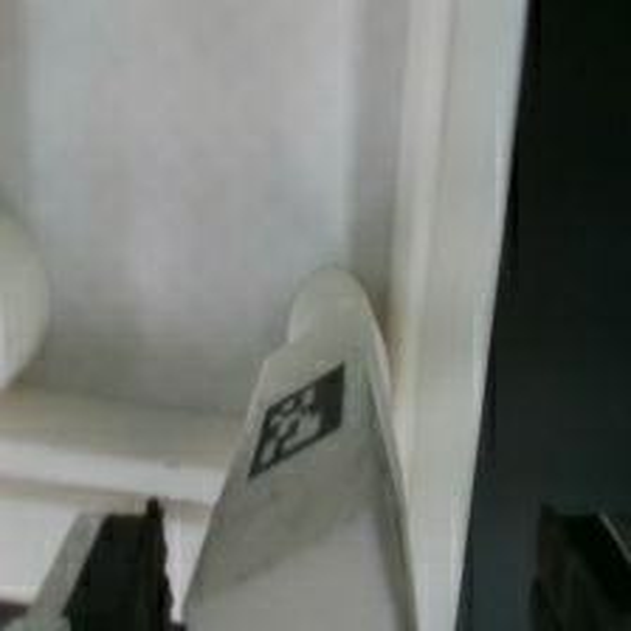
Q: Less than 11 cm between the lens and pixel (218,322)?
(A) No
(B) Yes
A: (A)
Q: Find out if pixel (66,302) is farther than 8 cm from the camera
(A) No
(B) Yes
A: (B)
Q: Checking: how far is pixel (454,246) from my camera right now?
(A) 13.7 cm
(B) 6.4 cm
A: (A)
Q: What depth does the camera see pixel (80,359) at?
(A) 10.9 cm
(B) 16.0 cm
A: (B)
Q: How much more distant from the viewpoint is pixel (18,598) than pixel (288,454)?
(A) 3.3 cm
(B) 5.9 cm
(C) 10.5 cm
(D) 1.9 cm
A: (B)
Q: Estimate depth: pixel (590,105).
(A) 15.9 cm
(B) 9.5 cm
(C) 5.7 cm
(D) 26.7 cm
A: (A)
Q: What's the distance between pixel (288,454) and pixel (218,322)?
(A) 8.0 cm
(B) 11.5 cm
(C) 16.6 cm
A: (A)
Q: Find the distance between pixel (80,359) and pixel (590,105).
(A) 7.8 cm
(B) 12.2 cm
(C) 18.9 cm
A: (C)
